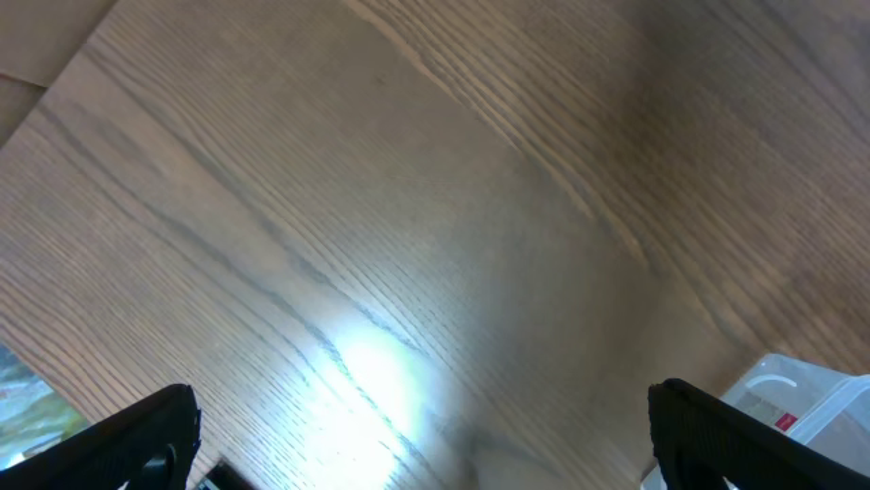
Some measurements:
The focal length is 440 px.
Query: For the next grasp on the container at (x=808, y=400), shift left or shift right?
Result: right
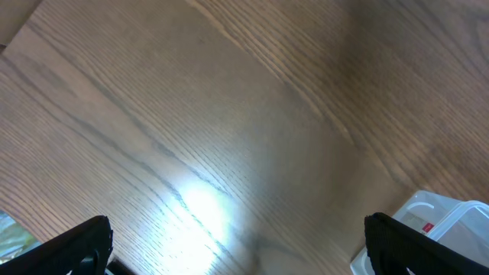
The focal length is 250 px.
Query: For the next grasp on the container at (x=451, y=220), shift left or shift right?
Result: right
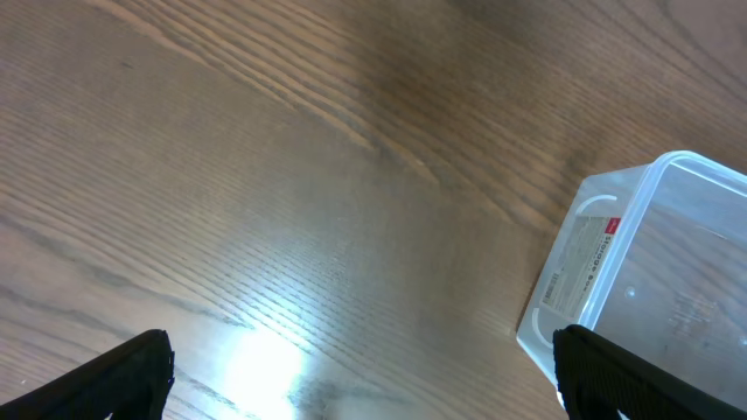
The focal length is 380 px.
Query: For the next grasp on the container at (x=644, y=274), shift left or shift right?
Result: right
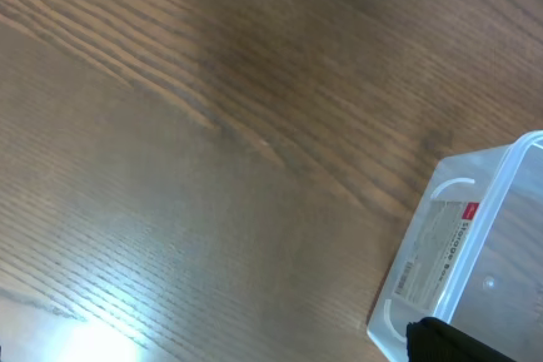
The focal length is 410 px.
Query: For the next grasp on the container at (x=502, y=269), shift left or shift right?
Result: right
